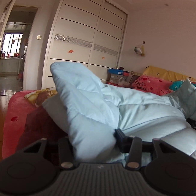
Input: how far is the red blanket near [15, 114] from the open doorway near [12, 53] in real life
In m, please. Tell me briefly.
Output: Going straight from the open doorway near [12, 53] to the red blanket near [15, 114] covers 2.72 m.
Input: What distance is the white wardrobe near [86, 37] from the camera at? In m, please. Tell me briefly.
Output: Measured from the camera, the white wardrobe near [86, 37] is 1.99 m away.
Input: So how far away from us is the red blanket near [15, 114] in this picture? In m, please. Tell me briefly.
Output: The camera sees the red blanket near [15, 114] at a depth of 0.41 m.
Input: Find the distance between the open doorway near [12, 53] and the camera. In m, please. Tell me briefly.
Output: The estimated depth of the open doorway near [12, 53] from the camera is 2.07 m.
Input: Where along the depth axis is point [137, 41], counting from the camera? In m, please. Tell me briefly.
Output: Relative to the camera, point [137, 41] sits at a depth of 2.12 m.
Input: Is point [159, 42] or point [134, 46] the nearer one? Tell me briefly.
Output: In the comparison between point [159, 42] and point [134, 46], the closer to the camera is point [159, 42].
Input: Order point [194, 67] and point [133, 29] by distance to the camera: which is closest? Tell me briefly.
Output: Out of point [194, 67] and point [133, 29], closest to the camera is point [194, 67].
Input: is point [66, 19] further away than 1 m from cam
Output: yes
